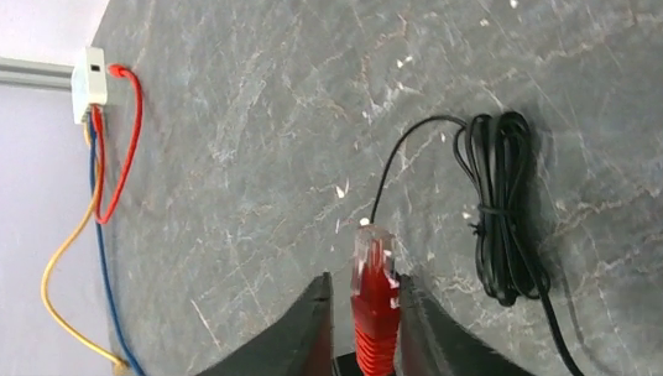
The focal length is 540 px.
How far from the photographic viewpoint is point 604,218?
15.6 centimetres

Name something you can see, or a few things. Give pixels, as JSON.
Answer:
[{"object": "coiled black cord", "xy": [500, 204]}, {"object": "red plug", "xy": [375, 286]}]

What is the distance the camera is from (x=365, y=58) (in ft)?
0.836

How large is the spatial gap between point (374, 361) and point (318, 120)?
0.170 metres

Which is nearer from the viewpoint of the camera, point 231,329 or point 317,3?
point 317,3

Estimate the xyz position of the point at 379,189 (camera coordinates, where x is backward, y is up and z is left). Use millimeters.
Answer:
(-246, -1, -22)

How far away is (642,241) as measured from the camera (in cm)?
14.6

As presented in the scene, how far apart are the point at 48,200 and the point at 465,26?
749mm

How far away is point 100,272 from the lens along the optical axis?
79.3 cm

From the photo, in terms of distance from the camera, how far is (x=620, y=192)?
0.498 ft

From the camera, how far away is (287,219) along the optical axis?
31.8 centimetres

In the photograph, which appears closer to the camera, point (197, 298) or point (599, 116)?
point (599, 116)

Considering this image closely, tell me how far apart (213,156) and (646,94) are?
0.317m

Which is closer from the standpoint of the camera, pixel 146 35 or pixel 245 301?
pixel 245 301

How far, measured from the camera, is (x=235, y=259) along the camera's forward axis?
1.251ft

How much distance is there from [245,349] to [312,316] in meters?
0.019

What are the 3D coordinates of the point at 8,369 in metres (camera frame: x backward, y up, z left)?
(-0.709, -0.237, 0.420)

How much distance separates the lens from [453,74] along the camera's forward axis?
208mm
